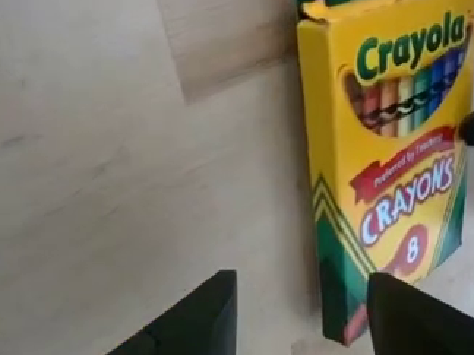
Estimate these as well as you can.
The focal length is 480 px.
Q: Find the left/right offset of the crayon box at pixel column 388, row 34 relative to the tips of the gripper. Report lengths in centimeters.
A: 2.2cm right to line up with the crayon box at pixel column 388, row 34.
Q: To have my jaws aim straight at the crayon box at pixel column 388, row 34, which way in my camera view: up or down?
A: Camera frame says up.
Q: distance from camera to the crayon box at pixel column 388, row 34 in centimeters?
A: That's 11.8cm.
